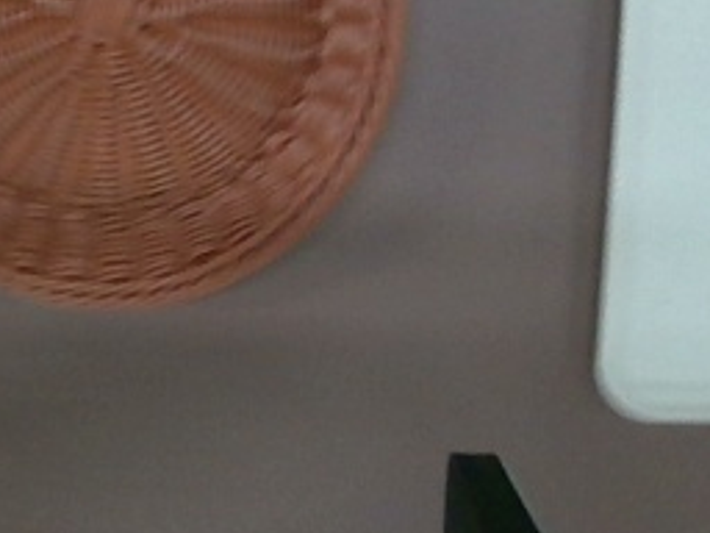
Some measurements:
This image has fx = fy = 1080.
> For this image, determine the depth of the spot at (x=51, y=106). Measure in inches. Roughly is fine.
22 in from the camera.
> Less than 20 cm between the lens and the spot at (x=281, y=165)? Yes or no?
No.
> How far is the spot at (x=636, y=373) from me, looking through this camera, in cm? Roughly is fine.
Around 63 cm.
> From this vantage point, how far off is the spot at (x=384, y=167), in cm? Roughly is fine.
It's about 59 cm away.
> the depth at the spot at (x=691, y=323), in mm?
The spot at (x=691, y=323) sits about 627 mm away.
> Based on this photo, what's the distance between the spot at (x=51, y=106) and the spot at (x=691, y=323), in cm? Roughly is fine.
About 37 cm apart.
